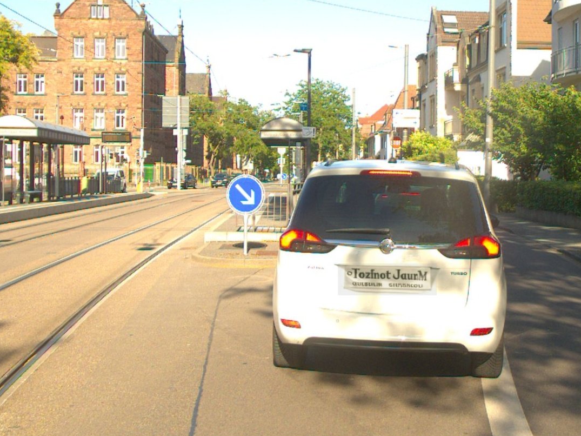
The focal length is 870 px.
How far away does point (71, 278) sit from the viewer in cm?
1306

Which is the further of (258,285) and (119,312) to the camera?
(258,285)

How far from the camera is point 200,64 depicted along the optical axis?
34439 mm

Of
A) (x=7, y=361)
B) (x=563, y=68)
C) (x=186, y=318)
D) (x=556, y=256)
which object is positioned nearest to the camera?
(x=7, y=361)

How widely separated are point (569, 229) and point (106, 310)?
1717cm

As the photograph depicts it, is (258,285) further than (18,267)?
No

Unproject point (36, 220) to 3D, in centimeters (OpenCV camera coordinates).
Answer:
(-793, 8, 2797)

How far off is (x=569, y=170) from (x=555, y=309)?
19.4 metres

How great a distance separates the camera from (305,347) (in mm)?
6685

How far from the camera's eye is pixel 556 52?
39.5 meters

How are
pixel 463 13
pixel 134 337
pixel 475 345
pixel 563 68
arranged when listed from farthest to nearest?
pixel 463 13 → pixel 563 68 → pixel 134 337 → pixel 475 345

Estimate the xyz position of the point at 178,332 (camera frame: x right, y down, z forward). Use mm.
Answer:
(-1082, 1055, 8611)

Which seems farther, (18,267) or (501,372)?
(18,267)

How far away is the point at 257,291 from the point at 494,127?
24.8 metres

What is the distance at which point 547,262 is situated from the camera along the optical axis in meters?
16.0

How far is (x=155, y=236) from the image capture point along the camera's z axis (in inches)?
850

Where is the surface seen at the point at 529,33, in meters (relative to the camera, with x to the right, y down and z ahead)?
(13.64, -10.02, 48.68)

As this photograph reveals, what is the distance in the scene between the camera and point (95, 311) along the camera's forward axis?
1001cm

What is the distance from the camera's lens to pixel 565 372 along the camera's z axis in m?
7.10

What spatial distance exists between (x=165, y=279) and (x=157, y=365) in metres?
5.64

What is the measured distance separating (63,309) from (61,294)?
1333 millimetres

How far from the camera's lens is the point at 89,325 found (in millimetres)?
9039

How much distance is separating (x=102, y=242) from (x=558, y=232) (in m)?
12.1
